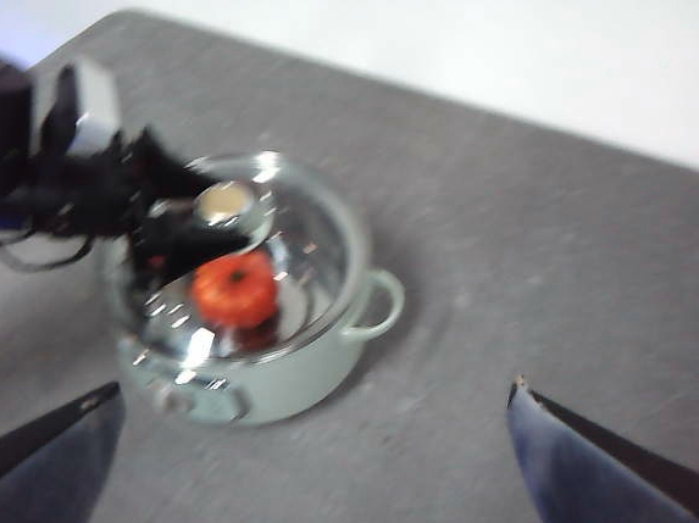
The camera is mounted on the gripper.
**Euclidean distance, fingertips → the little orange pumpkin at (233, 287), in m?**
Approx. 0.371 m

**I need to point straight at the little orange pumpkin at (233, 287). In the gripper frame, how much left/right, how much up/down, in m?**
0.076 m to the left; 0.104 m down

